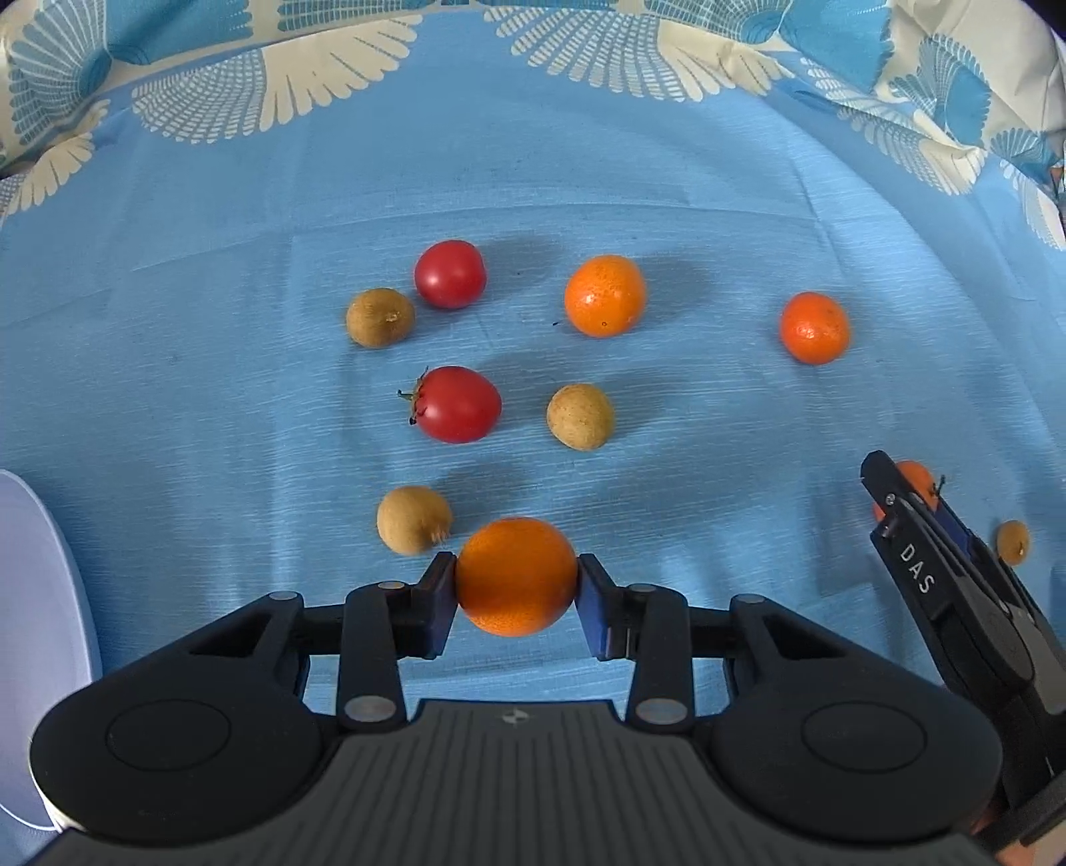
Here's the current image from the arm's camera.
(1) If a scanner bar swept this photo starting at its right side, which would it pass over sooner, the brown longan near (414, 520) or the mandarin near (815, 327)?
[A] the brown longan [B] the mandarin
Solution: B
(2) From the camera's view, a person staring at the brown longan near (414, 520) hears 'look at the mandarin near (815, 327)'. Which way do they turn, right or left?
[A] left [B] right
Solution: B
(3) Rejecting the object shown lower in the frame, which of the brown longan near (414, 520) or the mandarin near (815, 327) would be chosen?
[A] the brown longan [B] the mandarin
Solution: B
